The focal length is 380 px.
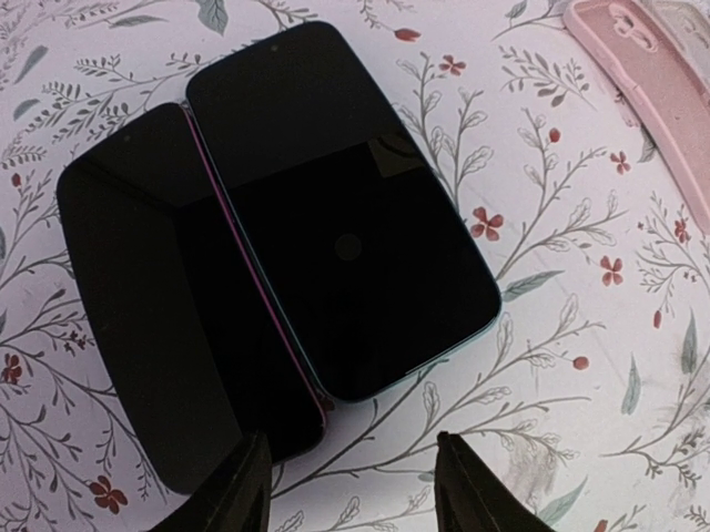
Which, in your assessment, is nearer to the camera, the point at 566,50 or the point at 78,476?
the point at 78,476

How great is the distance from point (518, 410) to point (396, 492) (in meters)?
0.06

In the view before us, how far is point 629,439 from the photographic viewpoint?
123mm

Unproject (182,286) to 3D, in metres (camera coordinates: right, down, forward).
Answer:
(-0.060, 0.009, 0.126)

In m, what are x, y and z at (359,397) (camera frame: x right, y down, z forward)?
(0.003, 0.046, 0.122)

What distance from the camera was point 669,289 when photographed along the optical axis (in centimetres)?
13.5

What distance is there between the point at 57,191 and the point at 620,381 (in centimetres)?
26.7

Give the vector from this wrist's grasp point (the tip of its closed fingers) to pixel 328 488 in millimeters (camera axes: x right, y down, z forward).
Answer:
(-9, 31, 27)

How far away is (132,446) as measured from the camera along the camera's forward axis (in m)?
0.12

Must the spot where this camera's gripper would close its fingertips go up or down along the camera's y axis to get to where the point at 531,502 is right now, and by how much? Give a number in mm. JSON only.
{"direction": "down", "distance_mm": 46}

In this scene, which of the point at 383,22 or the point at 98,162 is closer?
the point at 98,162

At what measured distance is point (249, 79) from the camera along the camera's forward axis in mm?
139

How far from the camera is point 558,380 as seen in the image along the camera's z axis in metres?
0.13

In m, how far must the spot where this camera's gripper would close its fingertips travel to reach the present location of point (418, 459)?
0.04

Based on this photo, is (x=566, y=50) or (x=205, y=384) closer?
(x=205, y=384)

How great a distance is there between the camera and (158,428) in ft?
0.39

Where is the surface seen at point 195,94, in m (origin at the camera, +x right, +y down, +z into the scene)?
(-0.065, -0.069, 0.138)

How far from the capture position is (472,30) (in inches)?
6.14

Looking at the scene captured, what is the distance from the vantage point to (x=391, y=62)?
15.1 cm

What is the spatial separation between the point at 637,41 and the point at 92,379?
33.7 centimetres

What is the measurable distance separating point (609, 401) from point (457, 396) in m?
0.07

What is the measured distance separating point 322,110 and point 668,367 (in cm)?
19.2

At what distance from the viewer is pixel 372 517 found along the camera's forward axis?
11.9 cm

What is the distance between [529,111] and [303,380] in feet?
0.48

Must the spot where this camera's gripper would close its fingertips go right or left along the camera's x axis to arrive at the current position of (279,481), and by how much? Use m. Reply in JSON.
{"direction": "left", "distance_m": 0.027}
